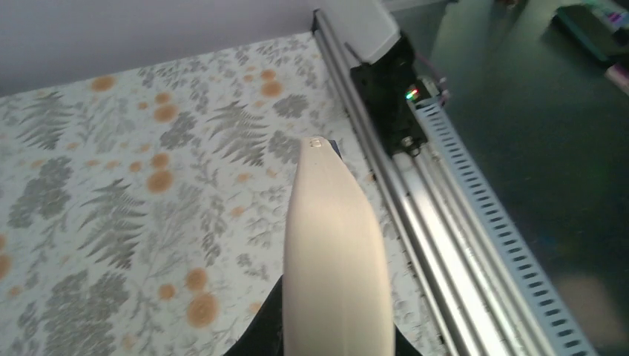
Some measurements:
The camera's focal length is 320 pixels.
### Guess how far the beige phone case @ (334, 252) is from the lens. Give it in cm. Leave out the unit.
6.4

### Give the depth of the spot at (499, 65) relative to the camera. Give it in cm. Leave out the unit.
58.4

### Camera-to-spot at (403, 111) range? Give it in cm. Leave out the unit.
50.8

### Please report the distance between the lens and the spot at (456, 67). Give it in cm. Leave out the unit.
58.8

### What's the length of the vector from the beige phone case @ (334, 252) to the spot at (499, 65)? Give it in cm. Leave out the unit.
65.5

